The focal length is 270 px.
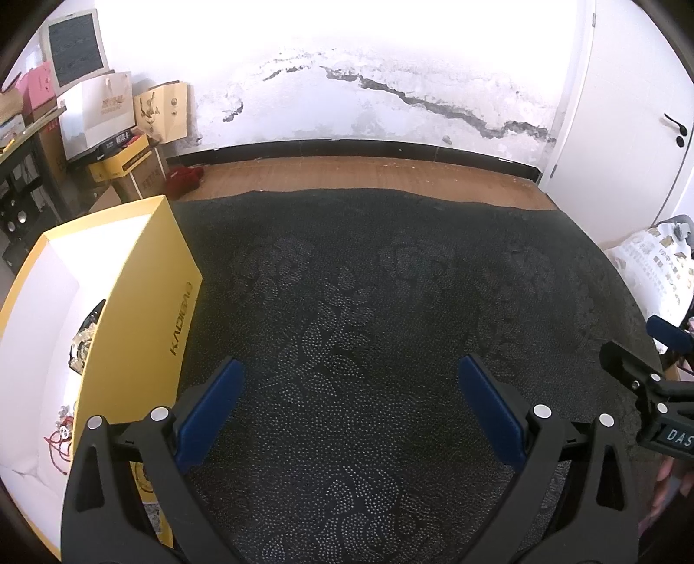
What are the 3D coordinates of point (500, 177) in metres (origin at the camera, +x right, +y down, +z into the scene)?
(0.988, -0.674, 1.425)

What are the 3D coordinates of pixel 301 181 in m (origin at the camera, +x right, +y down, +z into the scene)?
(-0.226, -0.486, 1.220)

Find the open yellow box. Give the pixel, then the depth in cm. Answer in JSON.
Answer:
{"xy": [143, 304], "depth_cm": 14.7}

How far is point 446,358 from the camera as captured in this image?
21.4 centimetres

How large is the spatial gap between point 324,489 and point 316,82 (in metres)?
1.490

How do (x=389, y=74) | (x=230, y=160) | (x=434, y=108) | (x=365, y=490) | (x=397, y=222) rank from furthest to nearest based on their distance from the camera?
(x=230, y=160), (x=434, y=108), (x=389, y=74), (x=397, y=222), (x=365, y=490)

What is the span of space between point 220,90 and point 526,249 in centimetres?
152.7

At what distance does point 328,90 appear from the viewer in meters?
1.106

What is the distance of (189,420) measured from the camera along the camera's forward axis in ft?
0.209

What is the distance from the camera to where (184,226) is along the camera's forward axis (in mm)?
316

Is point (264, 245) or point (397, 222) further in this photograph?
point (397, 222)

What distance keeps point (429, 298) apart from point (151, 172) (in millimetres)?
1448

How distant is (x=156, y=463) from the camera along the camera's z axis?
0.042m

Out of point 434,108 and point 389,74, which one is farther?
point 434,108

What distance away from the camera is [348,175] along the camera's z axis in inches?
50.08

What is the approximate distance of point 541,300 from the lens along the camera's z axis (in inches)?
10.14

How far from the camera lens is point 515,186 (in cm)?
138.1
